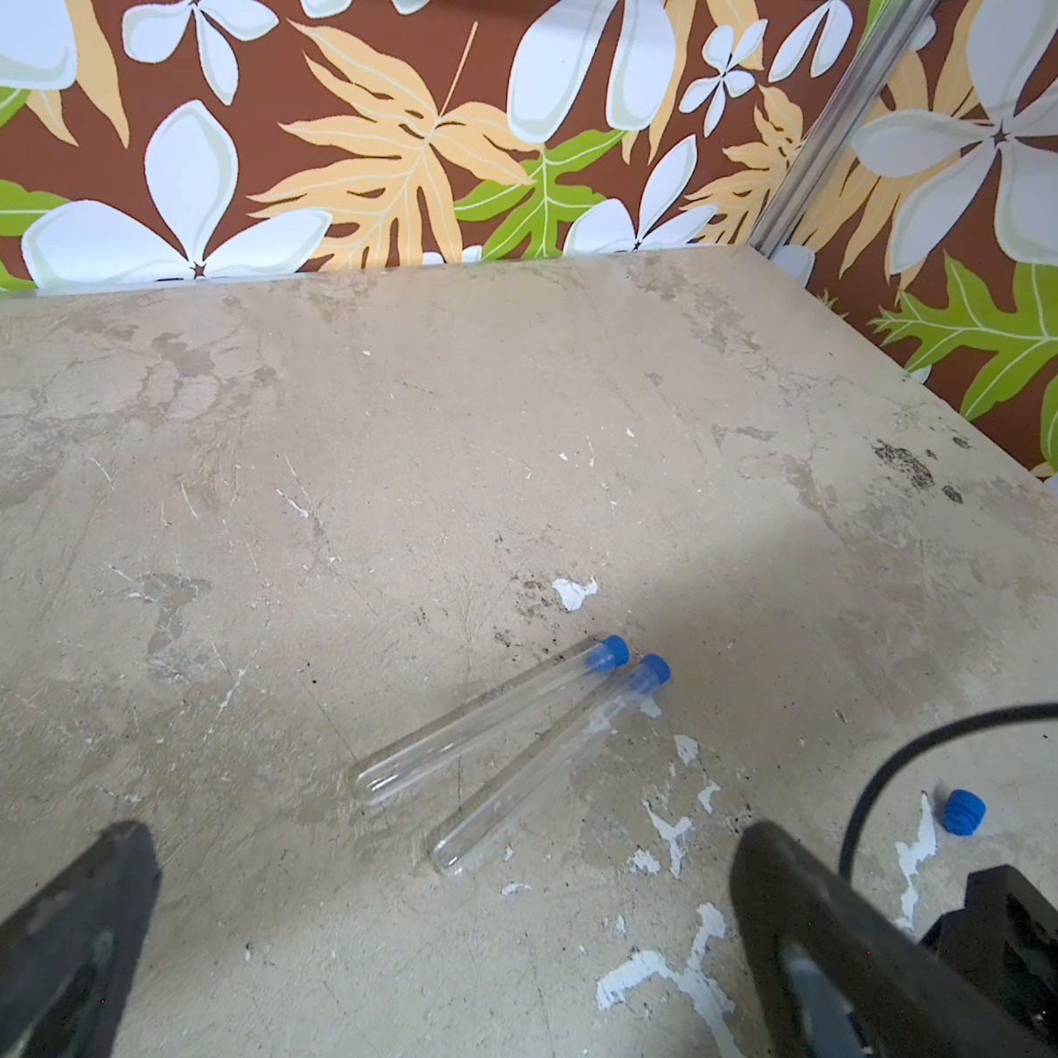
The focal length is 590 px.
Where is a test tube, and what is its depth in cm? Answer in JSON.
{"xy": [575, 674], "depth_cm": 32.3}
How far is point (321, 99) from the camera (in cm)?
43.7
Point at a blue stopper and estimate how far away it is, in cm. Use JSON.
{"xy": [963, 813], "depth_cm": 31.6}
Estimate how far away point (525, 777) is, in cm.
28.4
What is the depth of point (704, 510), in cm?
43.0
